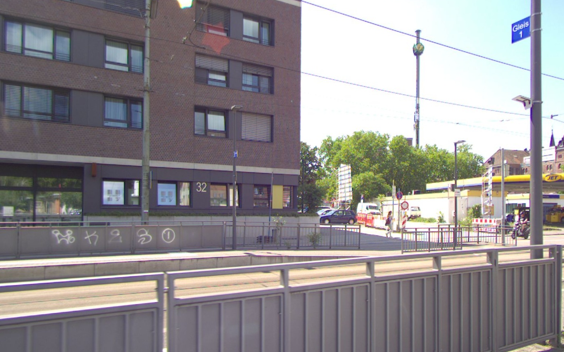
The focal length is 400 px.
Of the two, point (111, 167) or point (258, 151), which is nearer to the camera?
point (111, 167)

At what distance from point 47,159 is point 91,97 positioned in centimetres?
366

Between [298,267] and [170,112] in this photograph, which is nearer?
[298,267]

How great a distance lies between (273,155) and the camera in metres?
25.0

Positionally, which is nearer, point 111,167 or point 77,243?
point 77,243

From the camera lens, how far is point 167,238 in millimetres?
12493

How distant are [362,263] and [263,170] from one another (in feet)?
46.2

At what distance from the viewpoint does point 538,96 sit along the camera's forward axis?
12.9ft

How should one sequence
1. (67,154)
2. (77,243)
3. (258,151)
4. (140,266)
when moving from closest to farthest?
(140,266) < (77,243) < (67,154) < (258,151)

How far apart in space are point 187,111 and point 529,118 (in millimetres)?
20536

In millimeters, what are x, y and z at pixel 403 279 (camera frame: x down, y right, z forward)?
(2235, 2734, 8748)

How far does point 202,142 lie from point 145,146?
15.9 feet

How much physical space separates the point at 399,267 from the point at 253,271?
3.95 metres

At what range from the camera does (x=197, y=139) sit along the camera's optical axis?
22816 mm

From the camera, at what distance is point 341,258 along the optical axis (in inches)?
484

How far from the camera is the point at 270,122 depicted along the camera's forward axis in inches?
993

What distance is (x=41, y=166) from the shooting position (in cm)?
2120

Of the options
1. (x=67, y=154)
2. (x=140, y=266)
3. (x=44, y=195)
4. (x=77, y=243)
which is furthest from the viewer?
(x=44, y=195)

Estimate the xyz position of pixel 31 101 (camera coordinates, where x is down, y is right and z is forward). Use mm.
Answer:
(-3386, -11961, 19634)

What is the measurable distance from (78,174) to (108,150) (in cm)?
272

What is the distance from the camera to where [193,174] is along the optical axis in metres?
22.7

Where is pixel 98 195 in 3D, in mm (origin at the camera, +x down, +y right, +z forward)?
(968, -9339, 20496)

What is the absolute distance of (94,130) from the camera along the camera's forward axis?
20.5 meters
